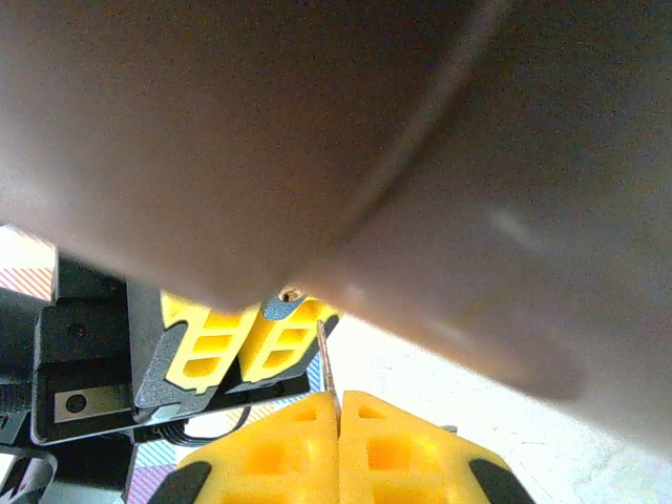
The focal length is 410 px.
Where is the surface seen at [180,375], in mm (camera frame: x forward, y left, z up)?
(117, 43, -35)

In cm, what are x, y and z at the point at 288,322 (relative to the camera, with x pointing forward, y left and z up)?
(12.3, 1.3, -2.1)

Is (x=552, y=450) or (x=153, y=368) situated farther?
(x=552, y=450)

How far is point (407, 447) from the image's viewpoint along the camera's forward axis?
0.238 feet

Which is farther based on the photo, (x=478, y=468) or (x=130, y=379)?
(x=130, y=379)

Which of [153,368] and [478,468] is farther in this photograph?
[153,368]

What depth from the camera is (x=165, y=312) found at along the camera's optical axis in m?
0.100

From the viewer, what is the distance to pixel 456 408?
10.75 inches

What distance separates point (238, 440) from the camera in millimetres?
68

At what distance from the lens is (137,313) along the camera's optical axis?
11.8 cm

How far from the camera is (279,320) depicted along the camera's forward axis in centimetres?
12.0

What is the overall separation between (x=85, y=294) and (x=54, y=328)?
1.4 cm

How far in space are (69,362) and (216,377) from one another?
0.051 meters

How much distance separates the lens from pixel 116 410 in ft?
0.452

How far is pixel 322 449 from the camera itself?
0.215ft
